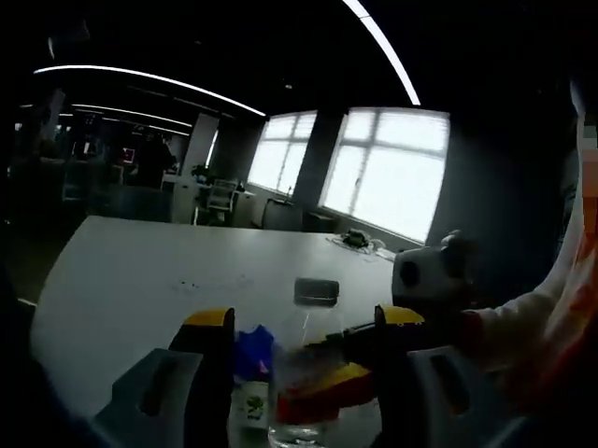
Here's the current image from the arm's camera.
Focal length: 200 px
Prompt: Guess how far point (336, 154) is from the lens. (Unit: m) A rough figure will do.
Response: 3.05 m

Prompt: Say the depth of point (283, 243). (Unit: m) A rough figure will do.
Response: 1.20 m

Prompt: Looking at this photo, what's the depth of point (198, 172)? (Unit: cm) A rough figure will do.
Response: 324 cm

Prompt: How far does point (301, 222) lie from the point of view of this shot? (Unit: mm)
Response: 1890 mm

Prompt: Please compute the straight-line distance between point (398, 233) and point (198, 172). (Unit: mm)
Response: 3491 mm

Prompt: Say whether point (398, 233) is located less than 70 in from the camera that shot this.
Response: no

